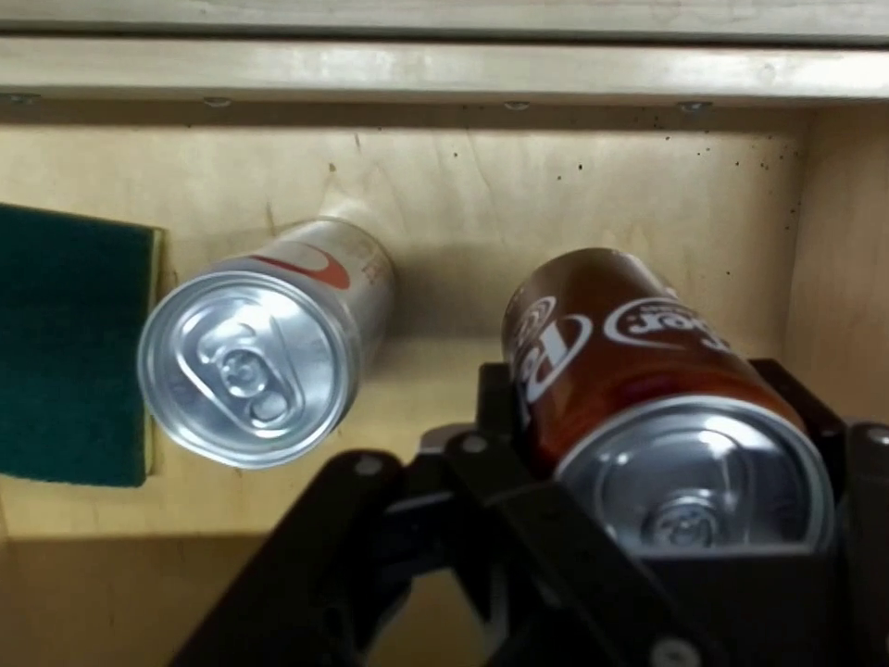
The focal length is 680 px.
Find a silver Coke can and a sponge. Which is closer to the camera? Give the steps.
Silver Coke can: at (269, 344), depth ≈ 17.8 cm
Sponge: at (51, 344), depth ≈ 27.3 cm
Comparison: 17.8 < 27.3
Closer: silver Coke can
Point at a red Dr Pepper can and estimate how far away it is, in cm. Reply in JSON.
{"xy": [657, 389], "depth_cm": 12.2}
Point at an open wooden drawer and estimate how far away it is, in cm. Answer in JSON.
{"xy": [463, 69], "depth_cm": 17.3}
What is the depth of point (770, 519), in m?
0.127
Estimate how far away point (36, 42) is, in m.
0.164
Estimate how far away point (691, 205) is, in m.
0.284
